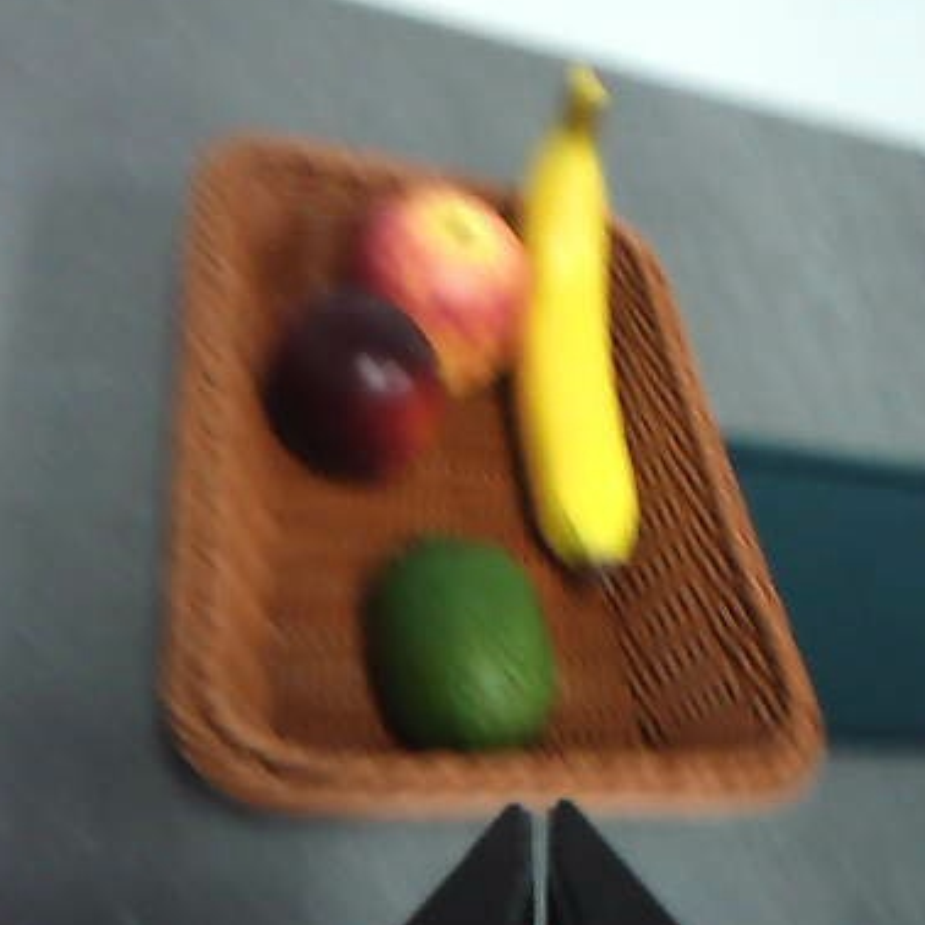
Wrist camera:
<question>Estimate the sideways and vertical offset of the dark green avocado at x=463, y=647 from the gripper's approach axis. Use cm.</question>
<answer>Left by 2.4 cm, then down by 6.3 cm.</answer>
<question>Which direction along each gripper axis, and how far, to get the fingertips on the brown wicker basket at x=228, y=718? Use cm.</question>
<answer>Left by 7.9 cm, then down by 6.1 cm, then forward by 14.3 cm.</answer>
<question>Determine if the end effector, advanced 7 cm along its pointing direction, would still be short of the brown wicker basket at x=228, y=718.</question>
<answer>Yes.</answer>
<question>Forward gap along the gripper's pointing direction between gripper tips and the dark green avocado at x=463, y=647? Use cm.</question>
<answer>18.8 cm.</answer>
